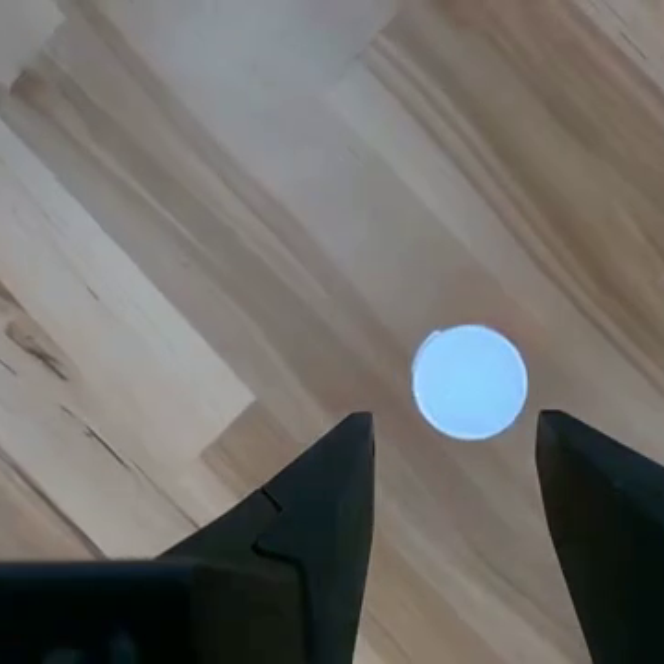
Planning a pinch grasp on the white cap at (467, 362): how wide is it?
A: 13 millimetres B: 26 millimetres
B: 26 millimetres
How far is the white cap at (467, 362) from where the picture was taken?
A: 82 millimetres B: 29 millimetres C: 137 millimetres D: 49 millimetres
C: 137 millimetres
